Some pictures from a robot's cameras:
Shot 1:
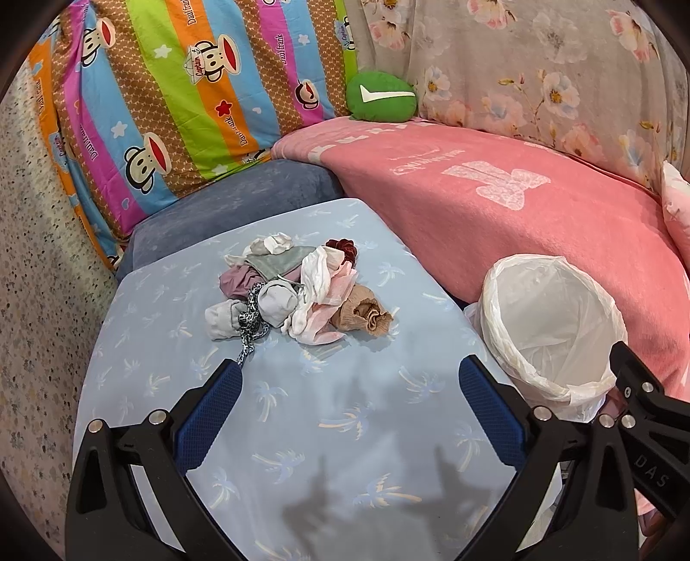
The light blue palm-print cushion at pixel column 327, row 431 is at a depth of 23.4cm.
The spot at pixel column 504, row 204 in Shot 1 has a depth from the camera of 42.9cm.
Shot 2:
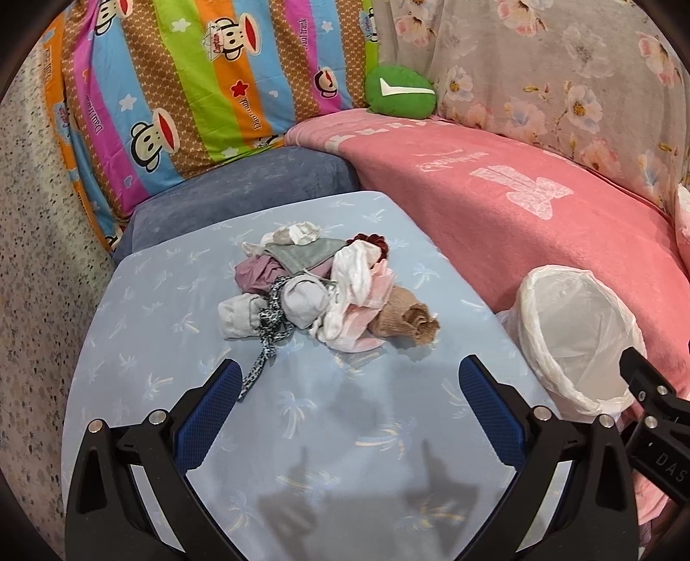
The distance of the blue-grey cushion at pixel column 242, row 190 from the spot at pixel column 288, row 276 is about 48.0cm.
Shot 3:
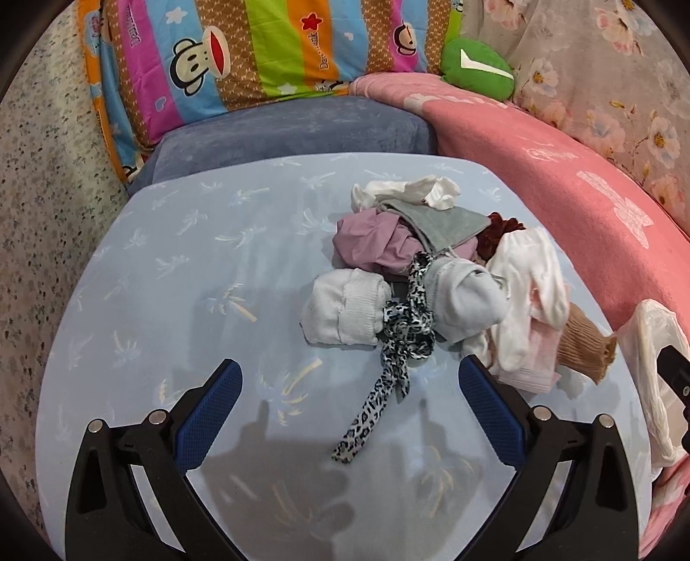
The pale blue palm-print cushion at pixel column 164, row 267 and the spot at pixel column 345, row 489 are 26.4cm apart.
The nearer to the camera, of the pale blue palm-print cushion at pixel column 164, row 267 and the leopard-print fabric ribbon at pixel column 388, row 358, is the leopard-print fabric ribbon.
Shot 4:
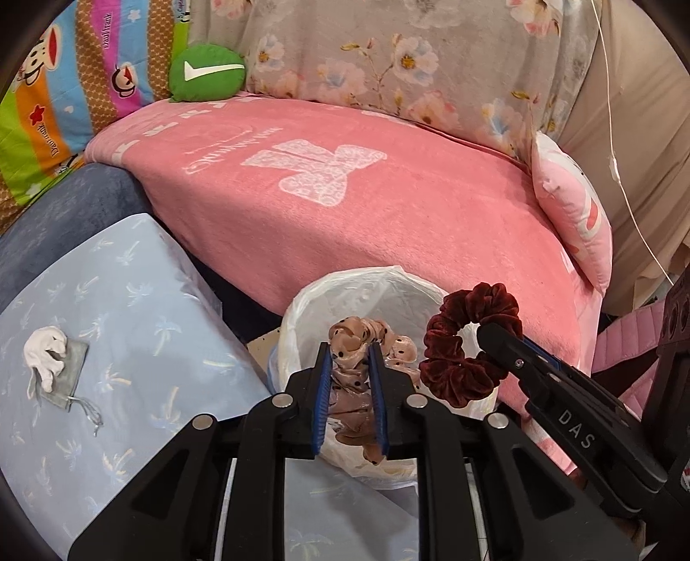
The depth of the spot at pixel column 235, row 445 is 6.2cm.
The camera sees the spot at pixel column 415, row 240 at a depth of 35.8cm.
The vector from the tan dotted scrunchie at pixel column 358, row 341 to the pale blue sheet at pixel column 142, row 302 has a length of 29.1cm.
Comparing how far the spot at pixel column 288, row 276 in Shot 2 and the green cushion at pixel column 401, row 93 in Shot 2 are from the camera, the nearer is the spot at pixel column 288, row 276 in Shot 2.
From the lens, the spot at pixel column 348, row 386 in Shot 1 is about 27.0cm away.
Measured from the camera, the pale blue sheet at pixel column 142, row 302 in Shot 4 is 25.7cm away.
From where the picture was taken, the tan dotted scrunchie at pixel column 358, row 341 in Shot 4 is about 13.6cm away.
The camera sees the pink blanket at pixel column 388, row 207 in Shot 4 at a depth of 40.0cm.
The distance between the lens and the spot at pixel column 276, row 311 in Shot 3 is 20.3cm.
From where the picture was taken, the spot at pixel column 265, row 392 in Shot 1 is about 27.2cm away.
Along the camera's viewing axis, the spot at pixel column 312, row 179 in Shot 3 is 33.0cm out.
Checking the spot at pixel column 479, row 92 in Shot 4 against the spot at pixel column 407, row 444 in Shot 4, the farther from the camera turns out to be the spot at pixel column 479, row 92 in Shot 4.
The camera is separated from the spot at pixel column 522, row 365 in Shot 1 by 22.7cm.
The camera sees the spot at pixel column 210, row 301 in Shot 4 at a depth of 45.4cm.
